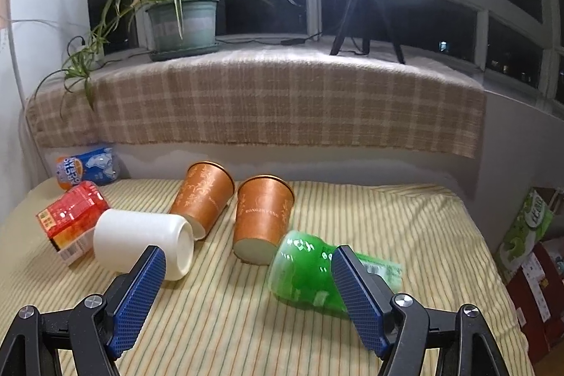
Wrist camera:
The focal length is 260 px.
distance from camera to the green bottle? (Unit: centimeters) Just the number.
20.2
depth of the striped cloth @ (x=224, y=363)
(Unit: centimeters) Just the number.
18.2
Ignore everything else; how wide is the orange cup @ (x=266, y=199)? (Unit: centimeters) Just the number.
5.6
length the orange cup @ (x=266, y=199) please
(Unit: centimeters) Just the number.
10.1
